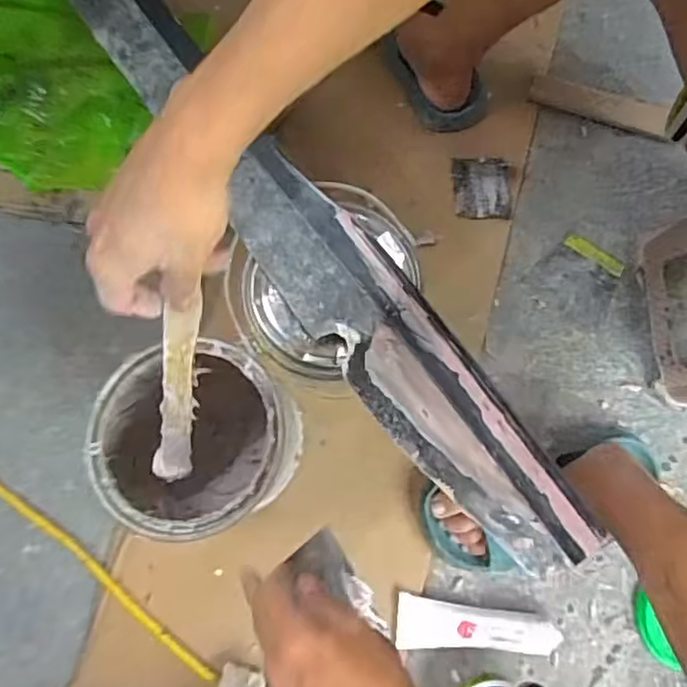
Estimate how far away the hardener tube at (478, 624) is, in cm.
67.3
